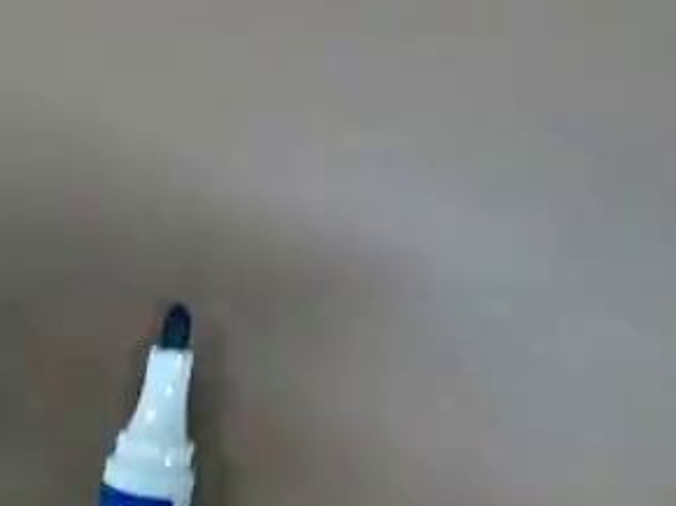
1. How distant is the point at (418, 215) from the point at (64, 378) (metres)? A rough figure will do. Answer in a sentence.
Measured in 3D, the distance from the point at (64, 378) to the point at (418, 215) is 0.07 meters.
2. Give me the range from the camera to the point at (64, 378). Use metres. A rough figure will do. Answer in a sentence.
The camera sees the point at (64, 378) at a depth of 0.15 meters.
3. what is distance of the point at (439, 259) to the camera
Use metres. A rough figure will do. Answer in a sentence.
The distance between the lens and the point at (439, 259) is 0.16 meters.
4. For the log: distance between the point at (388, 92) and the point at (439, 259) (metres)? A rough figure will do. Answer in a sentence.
The real-world distance between the point at (388, 92) and the point at (439, 259) is approximately 0.03 meters.
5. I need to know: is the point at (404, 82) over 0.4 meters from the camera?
No
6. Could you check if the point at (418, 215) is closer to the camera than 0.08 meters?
No
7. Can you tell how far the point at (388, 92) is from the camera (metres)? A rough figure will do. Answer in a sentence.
The photo places the point at (388, 92) at a depth of 0.16 meters.
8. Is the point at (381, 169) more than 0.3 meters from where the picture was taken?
No
